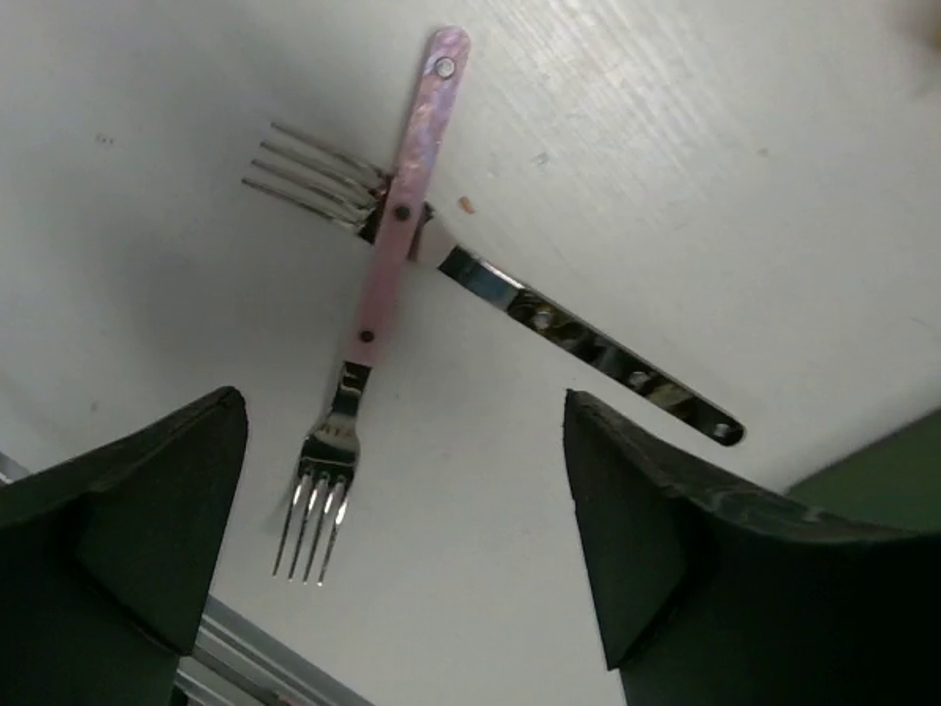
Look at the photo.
Relative to my gripper, is the handle at (448,44) on the left or the right?
Options: right | left
right
Please estimate how far the handle at (448,44) lies ahead of the gripper tips along its pointing axis.
Options: 0.177 m | 0.106 m
0.106 m
